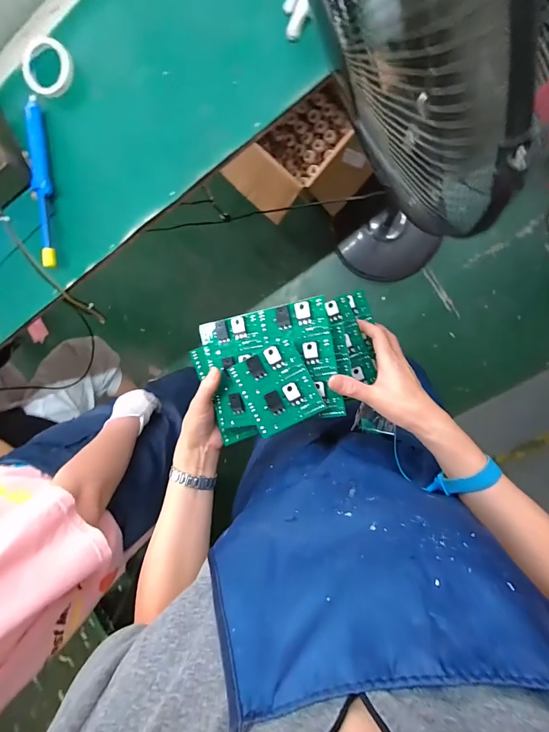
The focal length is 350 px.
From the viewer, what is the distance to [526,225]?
1.21m

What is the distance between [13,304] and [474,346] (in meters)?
1.47

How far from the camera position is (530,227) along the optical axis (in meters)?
1.22

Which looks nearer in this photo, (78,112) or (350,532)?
(350,532)

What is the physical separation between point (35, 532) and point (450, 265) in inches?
55.46

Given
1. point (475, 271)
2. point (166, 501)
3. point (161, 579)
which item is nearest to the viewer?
point (161, 579)

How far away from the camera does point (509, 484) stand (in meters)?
0.35

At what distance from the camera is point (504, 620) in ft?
0.64

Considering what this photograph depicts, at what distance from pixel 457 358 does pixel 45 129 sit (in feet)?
4.72

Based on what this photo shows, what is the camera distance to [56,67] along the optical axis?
66.0 cm

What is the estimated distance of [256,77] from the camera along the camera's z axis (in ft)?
1.94

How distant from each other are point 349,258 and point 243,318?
1050mm

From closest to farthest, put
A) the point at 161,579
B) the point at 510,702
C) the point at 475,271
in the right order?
1. the point at 510,702
2. the point at 161,579
3. the point at 475,271

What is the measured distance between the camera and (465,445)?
351 mm

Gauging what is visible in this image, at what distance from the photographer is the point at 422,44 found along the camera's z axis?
0.32 metres

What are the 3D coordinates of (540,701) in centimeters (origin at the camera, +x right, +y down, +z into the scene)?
(13.3, 16.7, 17.3)

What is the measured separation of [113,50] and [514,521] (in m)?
0.95

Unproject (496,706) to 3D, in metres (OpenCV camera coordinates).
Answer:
(0.107, 0.164, 0.167)

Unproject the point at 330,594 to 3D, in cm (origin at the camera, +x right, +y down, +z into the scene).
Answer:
(3.5, 14.1, 21.5)

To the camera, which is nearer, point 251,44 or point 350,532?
point 350,532

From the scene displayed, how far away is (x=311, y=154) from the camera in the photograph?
1.25 m

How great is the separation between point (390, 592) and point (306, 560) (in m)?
0.06
